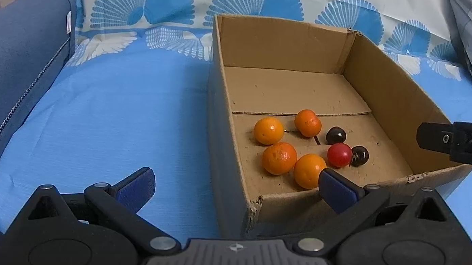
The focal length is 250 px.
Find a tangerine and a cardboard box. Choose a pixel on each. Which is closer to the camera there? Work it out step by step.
Tangerine: at (280, 157), depth ≈ 27.3 cm
Cardboard box: at (272, 66), depth ≈ 47.5 cm
Depths: 27.3 < 47.5
Closer to the camera: tangerine
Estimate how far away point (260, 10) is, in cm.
62.7
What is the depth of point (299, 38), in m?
0.441
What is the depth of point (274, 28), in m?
0.425
